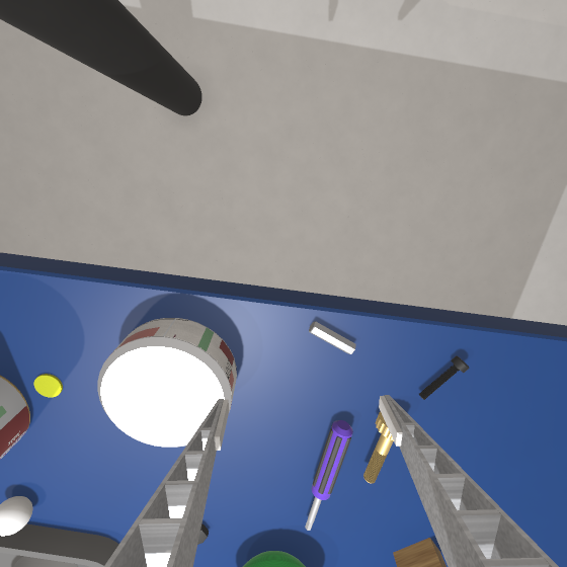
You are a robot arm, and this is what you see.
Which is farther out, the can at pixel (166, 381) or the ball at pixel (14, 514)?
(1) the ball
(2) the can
(1) the ball
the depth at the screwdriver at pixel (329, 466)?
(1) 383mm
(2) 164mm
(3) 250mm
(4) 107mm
(3) 250mm
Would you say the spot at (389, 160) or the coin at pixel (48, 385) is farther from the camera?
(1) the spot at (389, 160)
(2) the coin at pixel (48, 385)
(1) the spot at (389, 160)
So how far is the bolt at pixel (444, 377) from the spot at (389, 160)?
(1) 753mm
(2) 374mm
(1) 753mm
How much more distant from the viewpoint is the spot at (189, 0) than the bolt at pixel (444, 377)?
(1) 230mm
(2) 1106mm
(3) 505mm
(3) 505mm
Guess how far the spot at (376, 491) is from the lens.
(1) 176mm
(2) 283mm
(2) 283mm
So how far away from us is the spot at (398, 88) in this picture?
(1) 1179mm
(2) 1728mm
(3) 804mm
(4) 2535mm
(3) 804mm
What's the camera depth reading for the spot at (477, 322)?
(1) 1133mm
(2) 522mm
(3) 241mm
(3) 241mm
